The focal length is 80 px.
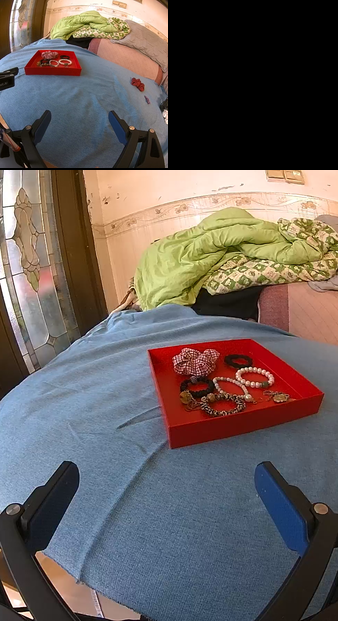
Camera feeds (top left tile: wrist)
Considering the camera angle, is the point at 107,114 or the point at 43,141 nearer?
the point at 43,141

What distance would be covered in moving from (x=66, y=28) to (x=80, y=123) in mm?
811

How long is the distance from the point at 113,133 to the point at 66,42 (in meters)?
0.819

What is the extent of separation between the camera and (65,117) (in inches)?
6.85

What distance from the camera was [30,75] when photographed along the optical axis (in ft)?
0.881

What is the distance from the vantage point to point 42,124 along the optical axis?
6.9 cm

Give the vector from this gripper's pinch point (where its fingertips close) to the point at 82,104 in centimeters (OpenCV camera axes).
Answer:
(0.2, 1.2, 9.0)

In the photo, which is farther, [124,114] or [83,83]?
[83,83]

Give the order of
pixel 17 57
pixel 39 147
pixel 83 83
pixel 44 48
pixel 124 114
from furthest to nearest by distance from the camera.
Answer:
pixel 44 48 → pixel 17 57 → pixel 83 83 → pixel 124 114 → pixel 39 147

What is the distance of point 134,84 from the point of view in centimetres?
35.9

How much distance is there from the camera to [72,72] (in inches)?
12.48

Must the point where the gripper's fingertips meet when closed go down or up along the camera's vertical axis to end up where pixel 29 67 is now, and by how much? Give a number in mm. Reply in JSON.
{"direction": "up", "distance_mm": 111}

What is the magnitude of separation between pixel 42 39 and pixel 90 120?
35.93 inches

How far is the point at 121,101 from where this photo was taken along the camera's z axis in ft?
0.872

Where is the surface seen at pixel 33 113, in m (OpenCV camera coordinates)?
(-0.127, 0.072, 0.159)

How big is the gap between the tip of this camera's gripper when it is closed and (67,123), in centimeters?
6.6

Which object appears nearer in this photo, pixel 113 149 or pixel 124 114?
pixel 113 149

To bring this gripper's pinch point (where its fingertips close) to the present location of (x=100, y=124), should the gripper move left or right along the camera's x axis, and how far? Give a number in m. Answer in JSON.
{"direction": "right", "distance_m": 0.048}

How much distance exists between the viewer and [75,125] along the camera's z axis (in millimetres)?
162

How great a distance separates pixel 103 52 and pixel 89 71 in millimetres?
368

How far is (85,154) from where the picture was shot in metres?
0.112

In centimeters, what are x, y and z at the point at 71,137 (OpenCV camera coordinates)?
(-2.6, 11.3, 13.8)

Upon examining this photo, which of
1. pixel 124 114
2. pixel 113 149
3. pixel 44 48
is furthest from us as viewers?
pixel 44 48

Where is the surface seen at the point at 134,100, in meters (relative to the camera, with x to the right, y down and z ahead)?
(0.212, 0.065, 0.282)

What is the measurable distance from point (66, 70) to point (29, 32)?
1.087 m

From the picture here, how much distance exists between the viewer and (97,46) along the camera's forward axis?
0.652 m

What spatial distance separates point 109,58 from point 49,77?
0.548 metres
